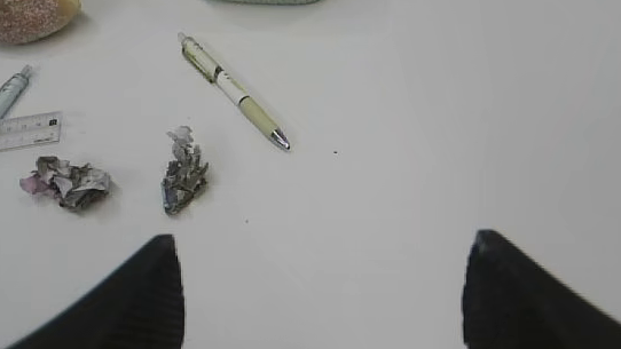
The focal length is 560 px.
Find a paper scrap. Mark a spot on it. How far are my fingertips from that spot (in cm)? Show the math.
Where the fingertips would meet: at (321, 249), depth ≈ 12.1 cm
Paper scrap: at (76, 187), depth ≈ 35.7 cm
Forward = object depth − fingertip depth = 35.7 − 12.1 = 23.6 cm
Right of the fingertips ≈ -15.7 cm
Down from the fingertips ≈ 1.0 cm
Total distance = √(forward² + right² + down²) = √(23.6² + (-15.7)² + 1.0²) = 28.4 cm
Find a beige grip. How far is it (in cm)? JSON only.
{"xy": [253, 112], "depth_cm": 40.7}
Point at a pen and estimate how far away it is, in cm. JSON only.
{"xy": [193, 52], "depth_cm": 44.2}
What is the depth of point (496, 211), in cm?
37.0
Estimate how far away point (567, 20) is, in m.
0.48
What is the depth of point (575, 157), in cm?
39.6
